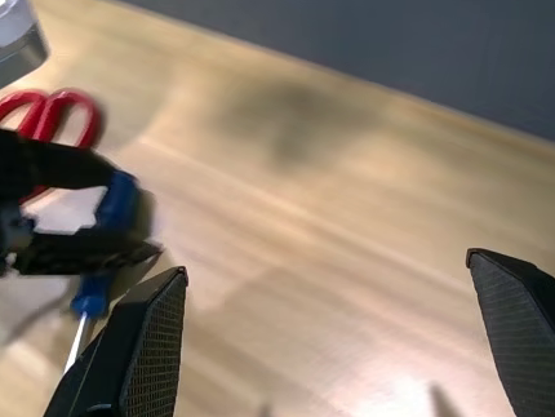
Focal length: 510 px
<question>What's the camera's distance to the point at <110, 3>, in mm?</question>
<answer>around 408 mm</answer>
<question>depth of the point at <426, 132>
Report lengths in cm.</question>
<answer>around 29 cm</answer>
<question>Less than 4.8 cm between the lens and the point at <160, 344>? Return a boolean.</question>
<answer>false</answer>
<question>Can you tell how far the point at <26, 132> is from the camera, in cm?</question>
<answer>around 34 cm</answer>
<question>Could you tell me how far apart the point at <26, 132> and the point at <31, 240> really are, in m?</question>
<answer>around 0.14 m</answer>
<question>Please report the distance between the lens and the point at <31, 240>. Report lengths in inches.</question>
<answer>around 9 in</answer>
